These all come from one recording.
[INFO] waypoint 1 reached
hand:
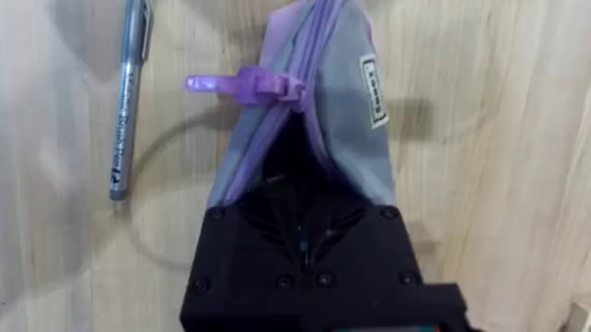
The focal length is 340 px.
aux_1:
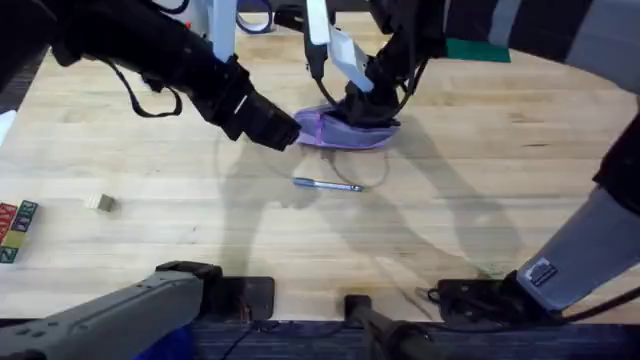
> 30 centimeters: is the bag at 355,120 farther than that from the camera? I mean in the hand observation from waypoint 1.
no
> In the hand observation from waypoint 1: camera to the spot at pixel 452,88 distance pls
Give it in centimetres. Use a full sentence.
The camera sees the spot at pixel 452,88 at a depth of 25 centimeters.
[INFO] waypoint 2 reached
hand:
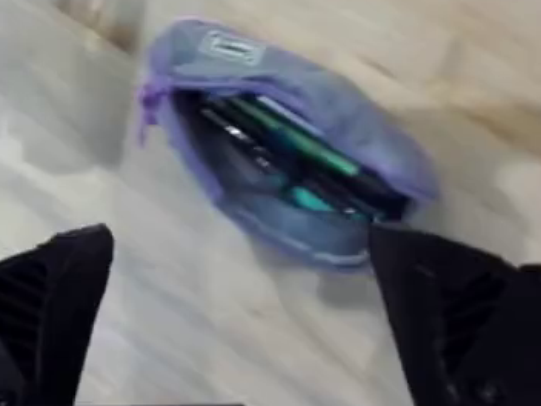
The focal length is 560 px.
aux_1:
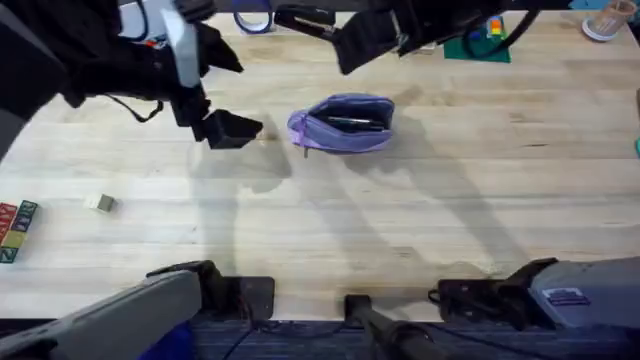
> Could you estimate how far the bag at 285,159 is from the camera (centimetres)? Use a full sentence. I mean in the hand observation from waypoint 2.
The distance from the camera to the bag at 285,159 comes out to 39 centimeters.
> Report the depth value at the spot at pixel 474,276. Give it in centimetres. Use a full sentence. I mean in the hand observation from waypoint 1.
The camera is separated from the spot at pixel 474,276 by 28 centimeters.
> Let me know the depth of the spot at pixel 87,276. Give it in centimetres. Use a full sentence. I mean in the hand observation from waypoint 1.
The spot at pixel 87,276 lies at roughly 27 centimeters from the camera.
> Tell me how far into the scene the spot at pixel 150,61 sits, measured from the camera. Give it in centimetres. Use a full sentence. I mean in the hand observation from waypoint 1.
The camera is separated from the spot at pixel 150,61 by 24 centimeters.
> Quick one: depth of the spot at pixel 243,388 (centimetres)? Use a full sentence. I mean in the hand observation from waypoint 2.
The spot at pixel 243,388 appears at a camera distance of 46 centimeters.
